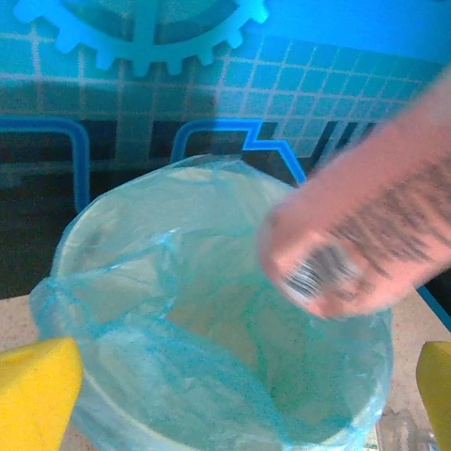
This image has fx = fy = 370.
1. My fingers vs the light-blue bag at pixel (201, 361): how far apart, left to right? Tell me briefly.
Roughly 0.030 m left for the light-blue bag at pixel (201, 361).
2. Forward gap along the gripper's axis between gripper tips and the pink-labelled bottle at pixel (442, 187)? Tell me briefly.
0.030 m from the fingertips.
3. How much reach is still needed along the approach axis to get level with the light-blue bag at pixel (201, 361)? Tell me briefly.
About 0.105 m along the axis.
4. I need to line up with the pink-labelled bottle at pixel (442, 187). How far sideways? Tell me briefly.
Should be 0.055 m right.
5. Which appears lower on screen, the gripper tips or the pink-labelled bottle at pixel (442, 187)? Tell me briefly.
The gripper tips are lower in the 2D image.
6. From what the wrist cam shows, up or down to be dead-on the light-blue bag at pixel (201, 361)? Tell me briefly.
Down, as the camera sees it.
